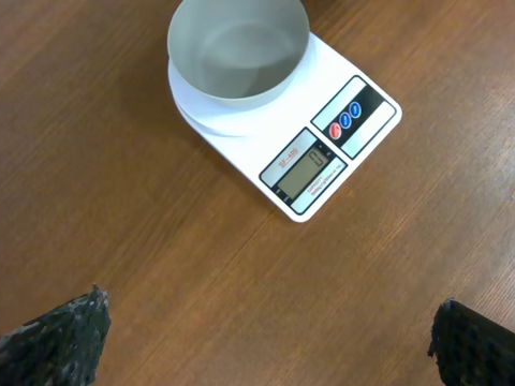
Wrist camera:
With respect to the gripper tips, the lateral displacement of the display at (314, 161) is 1.4 inches right.
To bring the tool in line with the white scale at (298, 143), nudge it right.
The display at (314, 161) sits 13.1 inches from the camera.
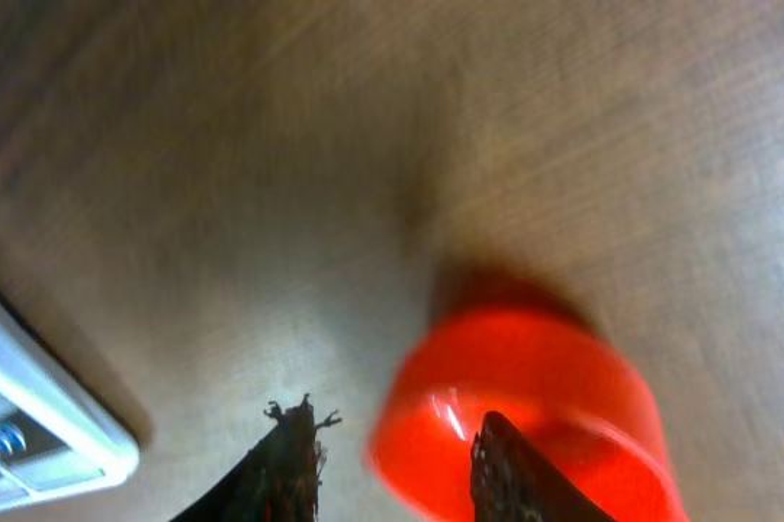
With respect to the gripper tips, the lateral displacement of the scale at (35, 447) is 5.6 inches left.
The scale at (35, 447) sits 7.1 inches from the camera.
